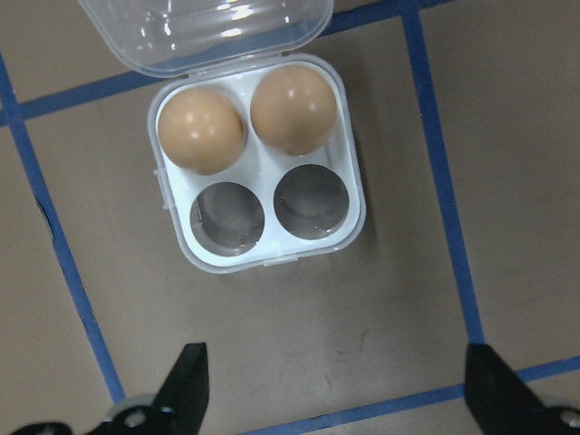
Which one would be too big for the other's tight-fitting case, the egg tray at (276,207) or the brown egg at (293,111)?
the egg tray
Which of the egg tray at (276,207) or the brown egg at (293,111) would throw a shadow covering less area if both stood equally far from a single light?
the brown egg
